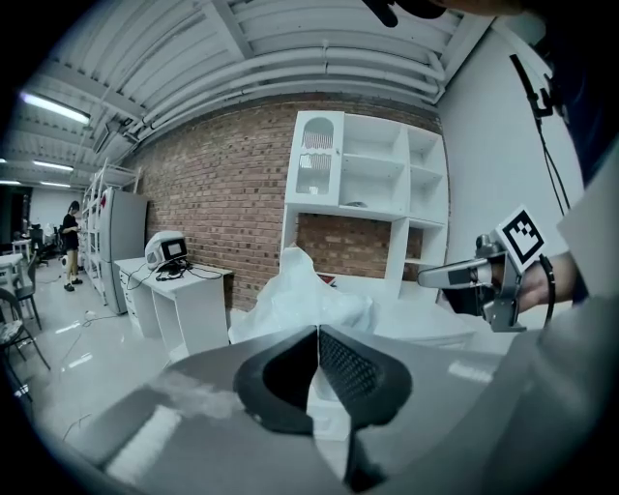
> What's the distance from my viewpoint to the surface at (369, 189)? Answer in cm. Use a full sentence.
In camera coordinates, the surface at (369, 189) has a depth of 94.7 cm.
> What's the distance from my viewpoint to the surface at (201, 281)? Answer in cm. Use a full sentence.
In camera coordinates, the surface at (201, 281) has a depth of 83.3 cm.
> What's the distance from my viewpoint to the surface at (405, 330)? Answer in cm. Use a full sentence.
In camera coordinates, the surface at (405, 330) has a depth of 50.8 cm.
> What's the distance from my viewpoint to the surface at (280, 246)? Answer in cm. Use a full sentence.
In camera coordinates, the surface at (280, 246) has a depth of 112.2 cm.
